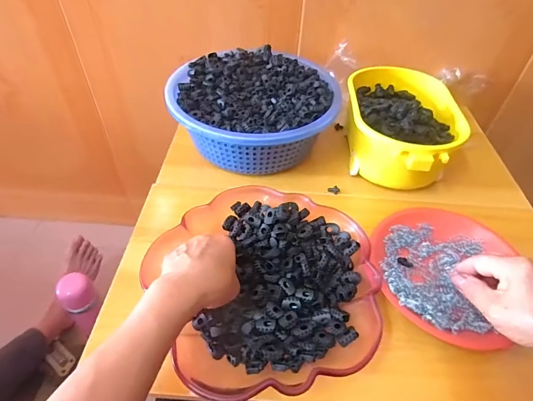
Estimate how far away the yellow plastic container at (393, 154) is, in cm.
57.7
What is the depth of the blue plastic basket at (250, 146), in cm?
58.8
